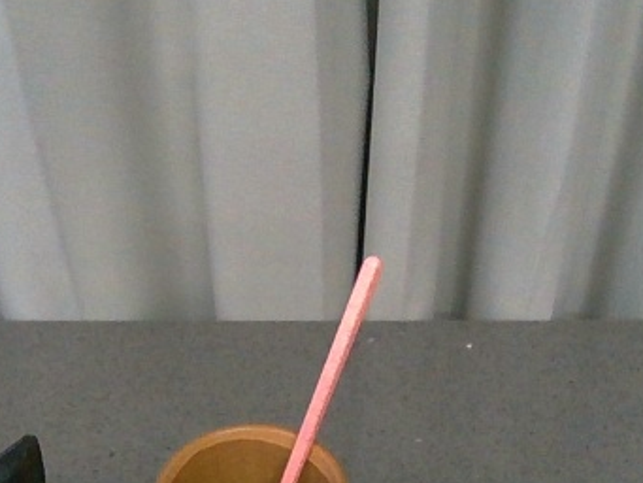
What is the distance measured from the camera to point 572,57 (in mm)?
561

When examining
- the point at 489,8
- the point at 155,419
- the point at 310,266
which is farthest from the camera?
the point at 310,266

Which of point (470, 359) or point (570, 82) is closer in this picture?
point (570, 82)

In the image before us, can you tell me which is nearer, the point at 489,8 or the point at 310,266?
the point at 489,8

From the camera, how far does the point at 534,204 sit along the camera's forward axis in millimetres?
621

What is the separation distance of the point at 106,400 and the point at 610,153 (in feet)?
1.480

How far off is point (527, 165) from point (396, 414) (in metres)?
0.225

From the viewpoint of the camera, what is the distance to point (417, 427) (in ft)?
1.760

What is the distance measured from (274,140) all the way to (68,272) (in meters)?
0.211

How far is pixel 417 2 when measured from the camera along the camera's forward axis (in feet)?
1.751

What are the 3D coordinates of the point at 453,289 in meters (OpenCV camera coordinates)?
(0.119, 0.045, 0.691)

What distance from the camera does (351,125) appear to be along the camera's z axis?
59.6 cm

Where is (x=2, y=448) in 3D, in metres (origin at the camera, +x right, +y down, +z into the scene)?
(-0.223, 0.145, 0.505)

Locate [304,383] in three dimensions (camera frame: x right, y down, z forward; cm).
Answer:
(-1.4, 11.1, 58.1)

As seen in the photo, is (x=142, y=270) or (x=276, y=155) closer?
(x=276, y=155)

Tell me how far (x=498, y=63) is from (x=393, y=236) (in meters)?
0.157

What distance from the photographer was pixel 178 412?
0.545 meters

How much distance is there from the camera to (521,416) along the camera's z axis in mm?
552

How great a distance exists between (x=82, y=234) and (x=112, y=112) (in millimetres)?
107

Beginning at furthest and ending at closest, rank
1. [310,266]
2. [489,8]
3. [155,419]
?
[310,266]
[489,8]
[155,419]

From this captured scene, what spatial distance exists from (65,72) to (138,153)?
8.8 centimetres

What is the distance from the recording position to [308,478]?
1.064ft

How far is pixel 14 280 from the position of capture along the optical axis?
0.650 m
